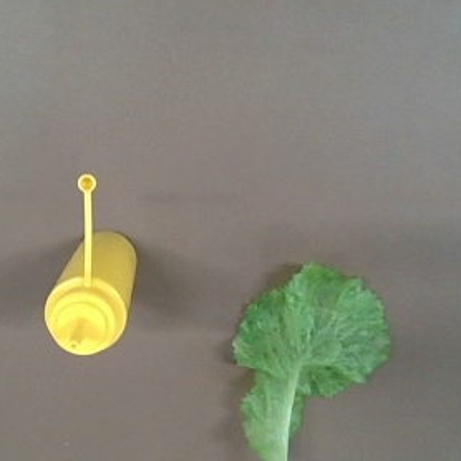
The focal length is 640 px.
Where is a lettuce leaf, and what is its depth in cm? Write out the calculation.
Position in the image: (314, 337)
Endpoints: (244, 418), (361, 281)
Size in the image = √((361 − 244)² + (418 − 281)²) = 180 px
Real size ≈ 14.4 cm
Distance from the camera = focal length × real size / size in the image = 640 × 14.4 / 180 = 51.2 cm
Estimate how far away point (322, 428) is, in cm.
54.6
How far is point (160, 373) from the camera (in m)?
0.53
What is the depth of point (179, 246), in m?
0.50
